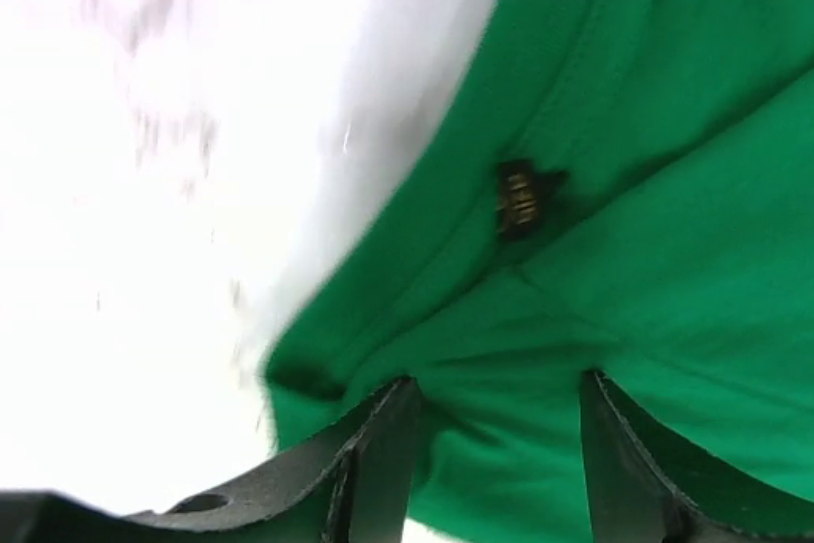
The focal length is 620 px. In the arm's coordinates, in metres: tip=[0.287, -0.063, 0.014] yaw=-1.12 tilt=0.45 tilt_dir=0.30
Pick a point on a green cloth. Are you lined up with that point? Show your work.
Green cloth: at (764, 103)
Spot straight below the gripper: (492, 375)
Error right in the image: about 0.058 m
Error up in the image: about 0.064 m
Image right, in the arm's axes = (cos(yaw), sin(yaw)) = (cos(-1.12), sin(-1.12)) = (0.436, -0.900)
Image up, in the arm's axes = (-sin(yaw), cos(yaw)) = (0.900, 0.436)
Move = error right * image right + error up * image up = 0.058 * (0.436, -0.900) + 0.064 * (0.900, 0.436) = (0.083, -0.024) m
New position = tip + move = (0.287, -0.063) + (0.083, -0.024) = (0.370, -0.087) m
Distance to move = sqrt(0.083^2 + (-0.024)^2) = 0.086 m
Lined up (within 0.02 m)? 0.086 >= 0.02, so no
